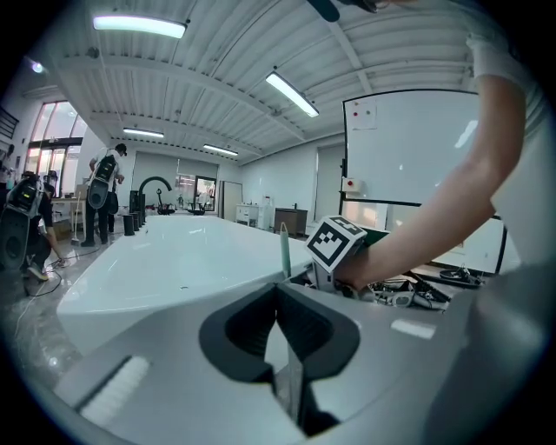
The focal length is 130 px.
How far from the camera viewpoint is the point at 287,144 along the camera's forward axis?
2.934 m

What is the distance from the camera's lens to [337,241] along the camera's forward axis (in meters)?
0.159

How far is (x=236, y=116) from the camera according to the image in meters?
2.052

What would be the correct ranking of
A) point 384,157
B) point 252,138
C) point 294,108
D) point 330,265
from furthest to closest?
1. point 252,138
2. point 294,108
3. point 384,157
4. point 330,265

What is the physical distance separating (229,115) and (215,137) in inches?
35.43

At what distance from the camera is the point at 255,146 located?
11.076 feet

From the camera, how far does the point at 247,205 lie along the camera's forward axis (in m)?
3.811

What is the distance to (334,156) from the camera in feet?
8.013

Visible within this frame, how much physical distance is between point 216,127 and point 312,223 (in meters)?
3.029

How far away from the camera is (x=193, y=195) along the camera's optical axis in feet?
12.484

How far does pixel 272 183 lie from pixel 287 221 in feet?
4.349

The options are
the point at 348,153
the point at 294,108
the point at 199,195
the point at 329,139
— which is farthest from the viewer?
the point at 199,195

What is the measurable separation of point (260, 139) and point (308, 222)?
7.802 ft

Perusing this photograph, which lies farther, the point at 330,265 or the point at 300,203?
the point at 300,203

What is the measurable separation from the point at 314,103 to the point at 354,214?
197.4cm

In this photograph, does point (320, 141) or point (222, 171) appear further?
point (222, 171)

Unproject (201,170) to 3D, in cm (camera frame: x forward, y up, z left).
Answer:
(382.7, 174.5, 247.2)

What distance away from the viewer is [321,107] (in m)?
1.661

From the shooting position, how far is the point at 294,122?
2.204 meters

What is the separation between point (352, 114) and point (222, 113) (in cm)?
242.8

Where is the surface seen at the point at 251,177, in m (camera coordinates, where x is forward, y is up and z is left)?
(4.010, 1.461, 0.811)

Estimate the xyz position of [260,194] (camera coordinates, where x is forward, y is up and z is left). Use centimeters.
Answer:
(376.9, 86.0, 49.3)

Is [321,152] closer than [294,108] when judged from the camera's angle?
No
